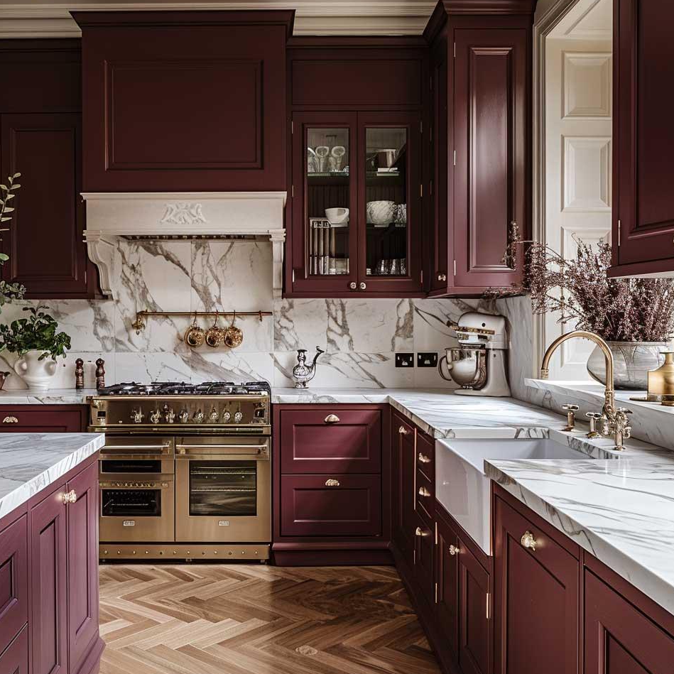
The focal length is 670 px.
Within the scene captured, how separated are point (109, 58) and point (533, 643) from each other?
10.8 ft

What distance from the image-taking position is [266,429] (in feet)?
11.3

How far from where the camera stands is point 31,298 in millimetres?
3640

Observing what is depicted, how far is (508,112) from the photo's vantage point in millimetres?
3226

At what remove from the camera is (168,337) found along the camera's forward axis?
13.1 ft

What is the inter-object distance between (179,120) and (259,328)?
4.05 feet

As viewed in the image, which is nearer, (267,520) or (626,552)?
(626,552)

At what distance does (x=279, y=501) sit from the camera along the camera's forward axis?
3473 millimetres

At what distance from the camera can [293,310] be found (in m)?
3.99

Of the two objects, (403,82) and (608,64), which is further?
(403,82)

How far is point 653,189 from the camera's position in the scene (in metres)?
1.72

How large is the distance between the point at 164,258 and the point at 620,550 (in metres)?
3.38

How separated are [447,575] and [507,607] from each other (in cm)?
63

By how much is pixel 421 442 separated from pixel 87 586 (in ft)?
4.33

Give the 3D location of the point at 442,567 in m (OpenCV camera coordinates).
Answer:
(0.36, 0.80, 2.32)

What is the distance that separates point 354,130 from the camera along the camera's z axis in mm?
3630

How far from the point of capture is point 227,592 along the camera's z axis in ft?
10.1

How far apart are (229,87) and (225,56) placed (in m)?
0.15

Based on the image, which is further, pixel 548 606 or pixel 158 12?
pixel 158 12

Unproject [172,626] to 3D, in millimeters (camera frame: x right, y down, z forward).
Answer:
(-665, 1169, 2706)

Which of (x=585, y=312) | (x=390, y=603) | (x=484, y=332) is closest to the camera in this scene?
(x=585, y=312)

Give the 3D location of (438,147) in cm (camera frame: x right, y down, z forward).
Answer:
(51, -96, 342)

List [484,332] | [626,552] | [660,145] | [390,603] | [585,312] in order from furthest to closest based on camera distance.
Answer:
[484,332], [390,603], [585,312], [660,145], [626,552]
